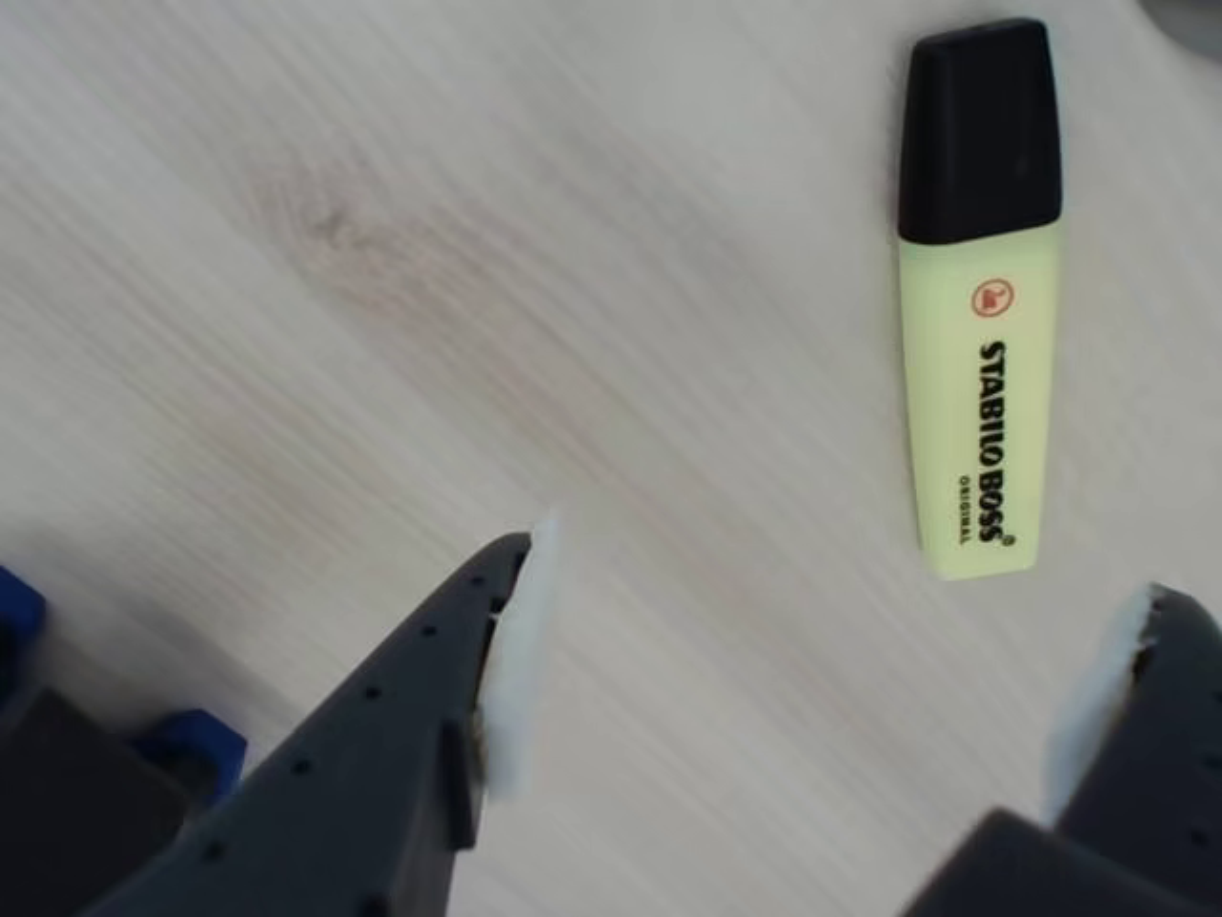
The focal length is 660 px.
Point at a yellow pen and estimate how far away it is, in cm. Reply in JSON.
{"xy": [982, 134], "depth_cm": 16.3}
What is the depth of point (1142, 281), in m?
0.185
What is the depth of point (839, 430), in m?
0.200
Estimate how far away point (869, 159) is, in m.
0.174
